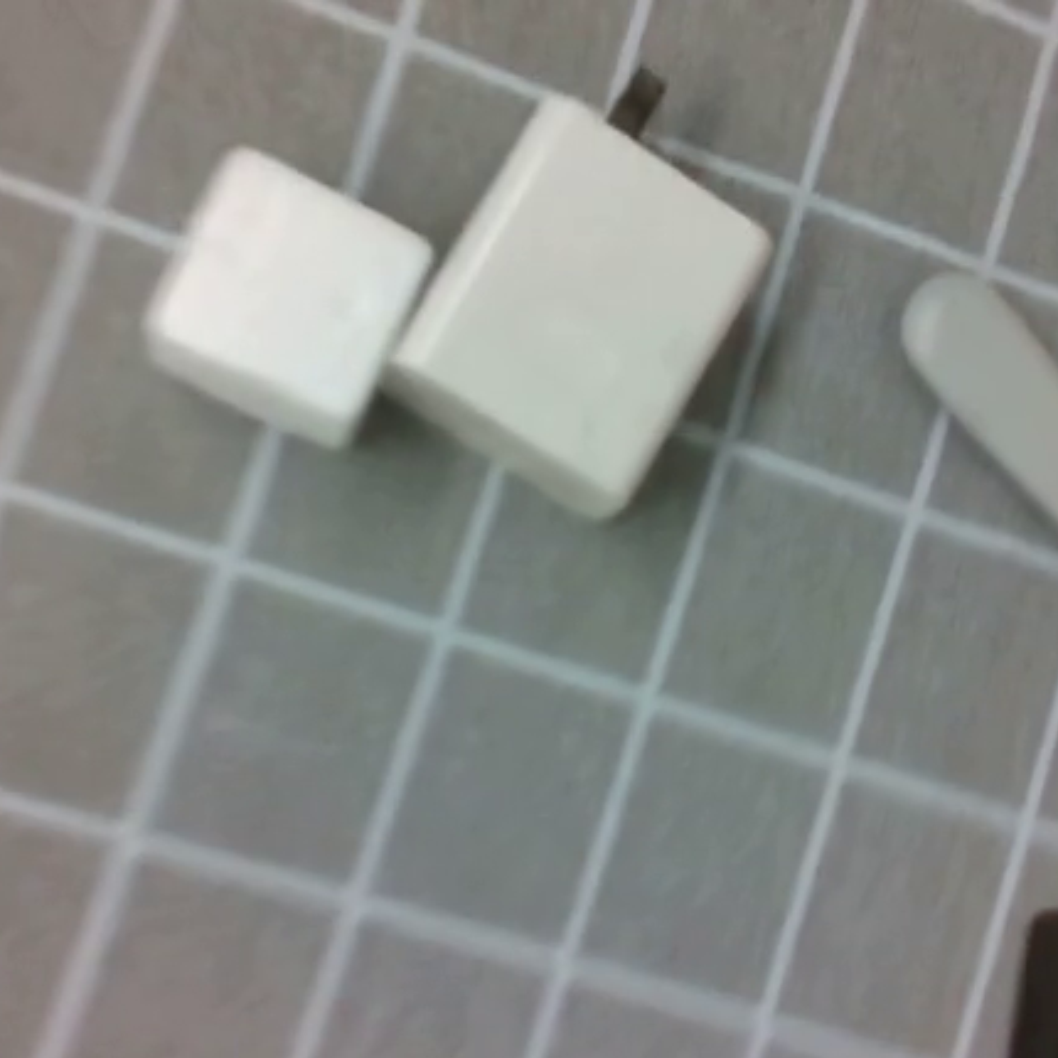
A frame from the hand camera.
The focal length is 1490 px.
1. how wide the white plug block @ (289, 289) is? (in centimetres) Reply in plain English.
My estimate is 3.5cm.
2. What distance is the white plug block @ (289, 289) from the camera at? (in centimetres) Reply in plain English.
Depth: 23.6cm.
